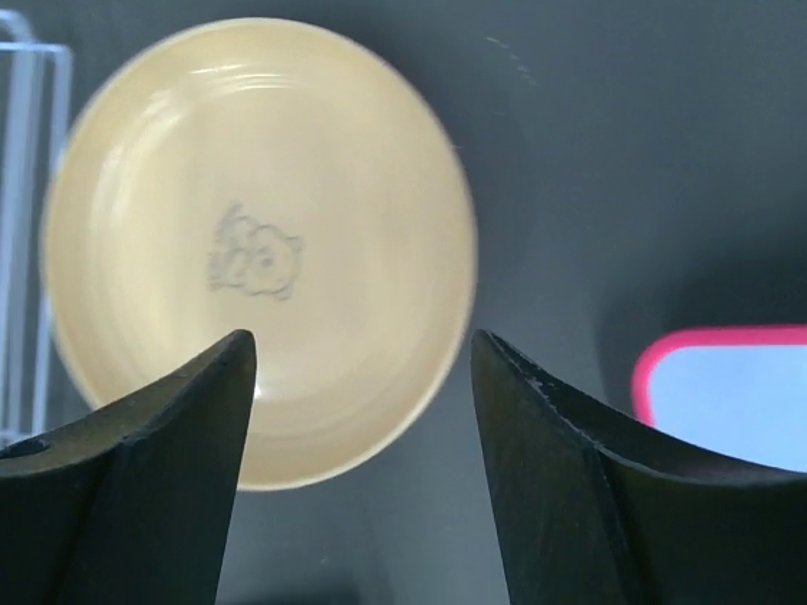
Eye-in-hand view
(1) aim check on the orange-tan plate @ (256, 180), tolerance 3 centimetres
Solution: nope
(2) Approach-axis distance from fingertips to the orange-tan plate, please. I need it in cm.
Solution: 11.7 centimetres
